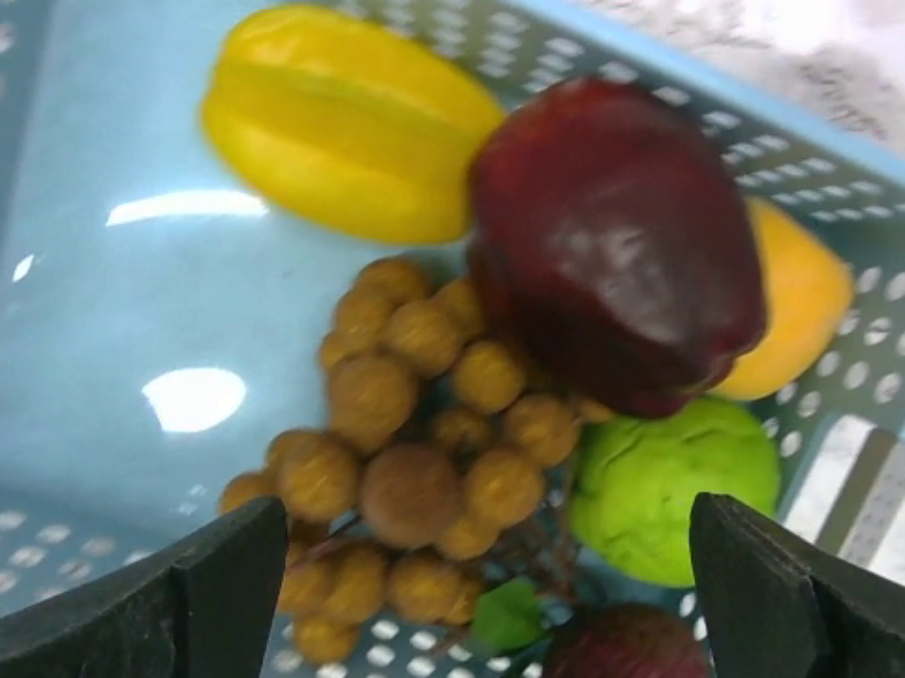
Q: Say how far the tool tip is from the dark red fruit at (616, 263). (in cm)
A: Roughly 6.3 cm.
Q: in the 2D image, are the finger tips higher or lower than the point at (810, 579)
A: Higher.
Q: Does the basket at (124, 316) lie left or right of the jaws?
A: Left.
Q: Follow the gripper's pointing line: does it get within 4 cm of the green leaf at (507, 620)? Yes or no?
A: No.
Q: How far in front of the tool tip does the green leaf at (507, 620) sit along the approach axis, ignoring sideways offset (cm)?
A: Roughly 2.2 cm.
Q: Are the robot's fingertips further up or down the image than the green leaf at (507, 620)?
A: Up.
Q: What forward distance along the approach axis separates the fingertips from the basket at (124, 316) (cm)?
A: Roughly 11.0 cm.
